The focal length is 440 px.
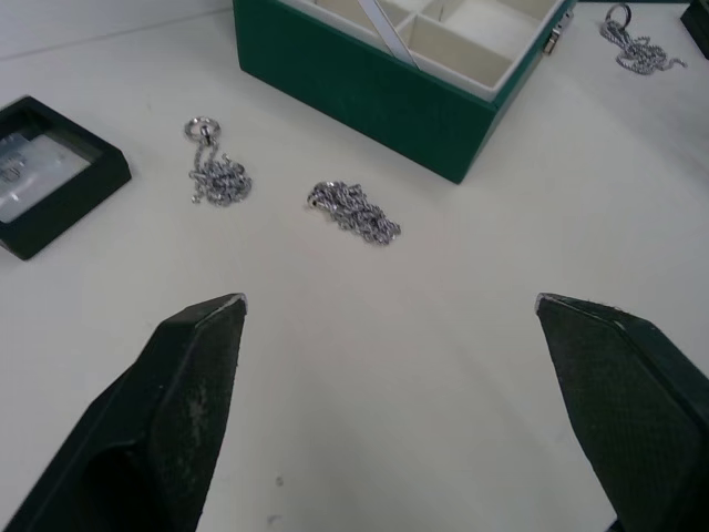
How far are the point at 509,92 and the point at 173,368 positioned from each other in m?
0.23

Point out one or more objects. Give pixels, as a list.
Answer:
- chains (356, 211)

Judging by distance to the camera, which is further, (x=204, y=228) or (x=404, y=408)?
(x=204, y=228)

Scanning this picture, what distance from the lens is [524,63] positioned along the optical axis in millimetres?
241

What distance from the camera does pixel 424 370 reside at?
19.8 cm

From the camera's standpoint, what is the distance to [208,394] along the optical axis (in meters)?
0.07

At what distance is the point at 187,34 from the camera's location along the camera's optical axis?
0.30 m

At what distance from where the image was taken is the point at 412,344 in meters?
0.20

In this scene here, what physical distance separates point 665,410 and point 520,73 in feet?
0.73

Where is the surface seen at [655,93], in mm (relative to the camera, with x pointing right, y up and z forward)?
(238, 135, 343)

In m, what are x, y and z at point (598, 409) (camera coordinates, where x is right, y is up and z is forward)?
(0.044, -0.026, 0.077)

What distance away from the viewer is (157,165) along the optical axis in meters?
0.24

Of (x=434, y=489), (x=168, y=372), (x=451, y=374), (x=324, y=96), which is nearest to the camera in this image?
(x=168, y=372)

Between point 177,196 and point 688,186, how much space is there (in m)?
0.32

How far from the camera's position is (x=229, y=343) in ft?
0.29

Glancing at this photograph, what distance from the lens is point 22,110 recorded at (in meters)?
0.23

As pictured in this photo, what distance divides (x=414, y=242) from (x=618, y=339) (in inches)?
6.51

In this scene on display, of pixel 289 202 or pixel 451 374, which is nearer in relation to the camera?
pixel 451 374
